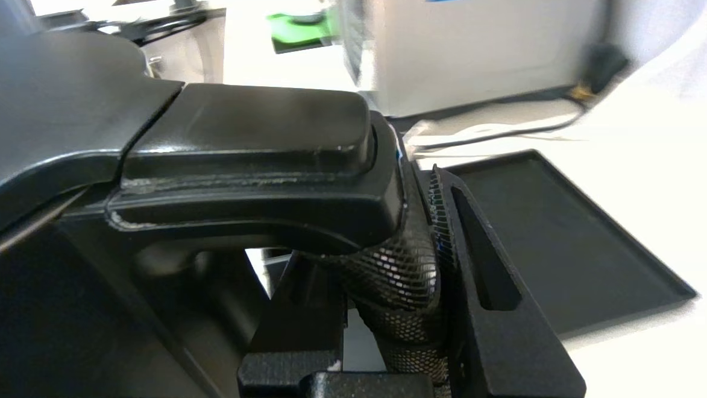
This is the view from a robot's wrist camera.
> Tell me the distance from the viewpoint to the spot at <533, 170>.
0.47 m
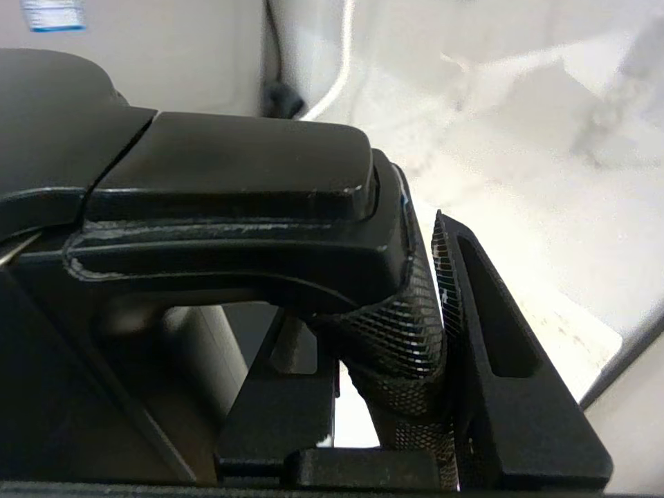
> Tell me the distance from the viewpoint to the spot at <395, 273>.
0.07 m
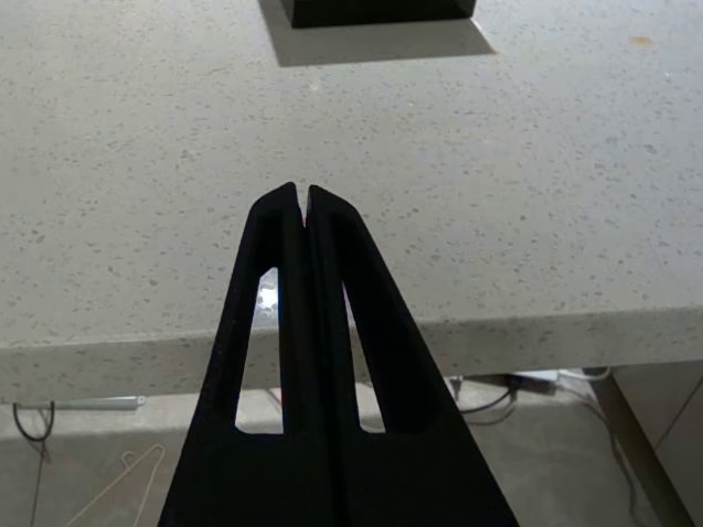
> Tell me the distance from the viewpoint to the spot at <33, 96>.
0.42 m
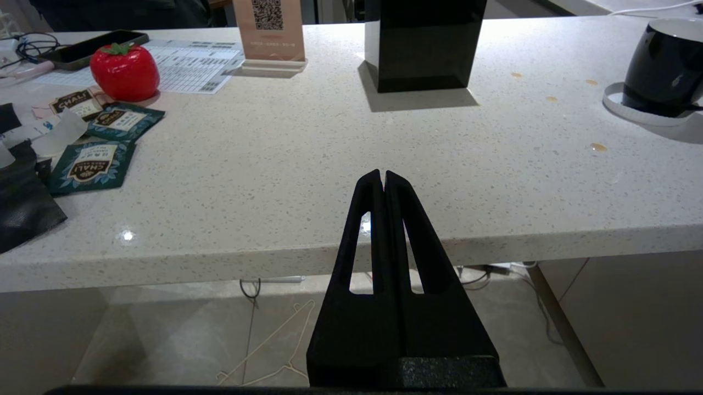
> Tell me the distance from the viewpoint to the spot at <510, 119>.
0.45 m
